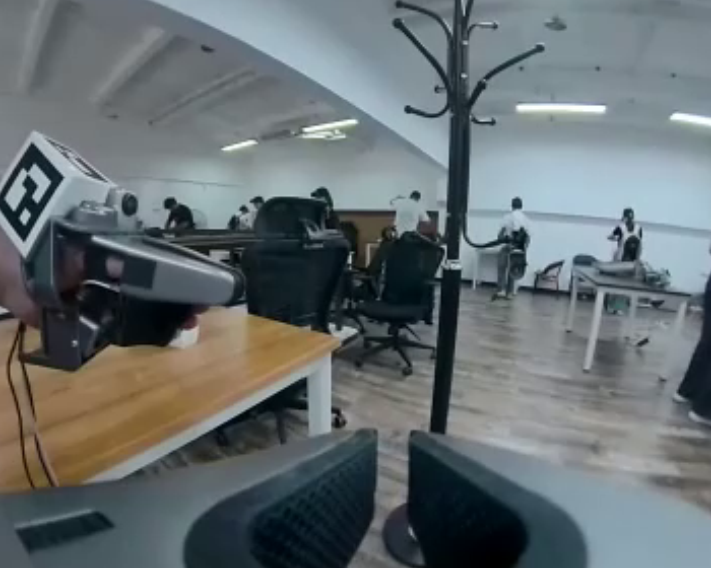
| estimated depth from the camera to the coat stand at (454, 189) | 27 in |
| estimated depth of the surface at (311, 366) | 32 in |
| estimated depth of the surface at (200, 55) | 142 in |
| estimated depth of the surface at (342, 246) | 53 in |
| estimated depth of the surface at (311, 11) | 73 in |
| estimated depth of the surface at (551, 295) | 186 in |
